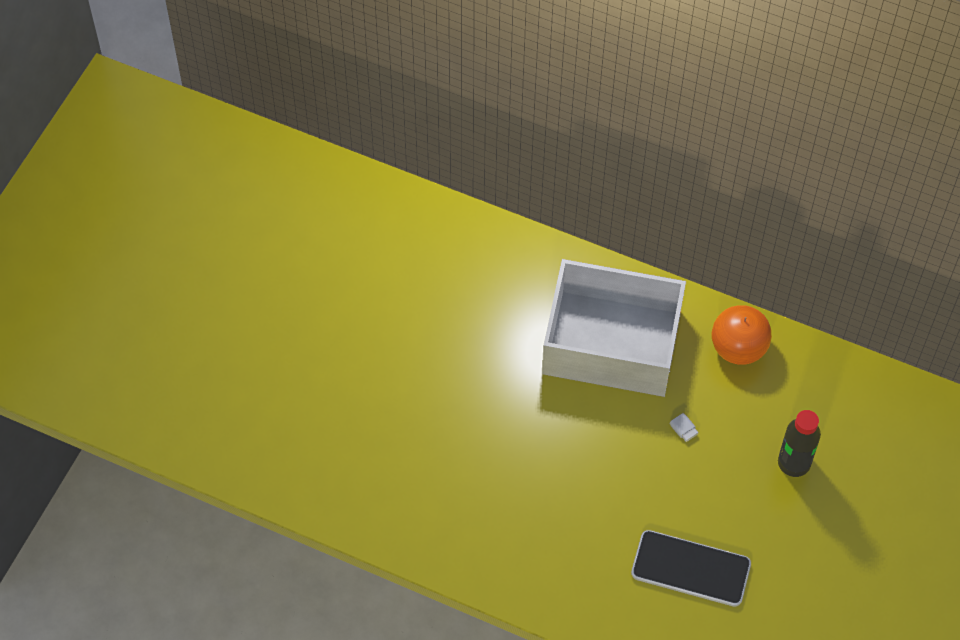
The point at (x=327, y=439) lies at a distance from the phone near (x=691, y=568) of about 0.53 m.
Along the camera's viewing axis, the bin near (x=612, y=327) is 2.98 m out.
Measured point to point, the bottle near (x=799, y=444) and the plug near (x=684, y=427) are 0.18 m apart.
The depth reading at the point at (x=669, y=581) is 2.79 m.
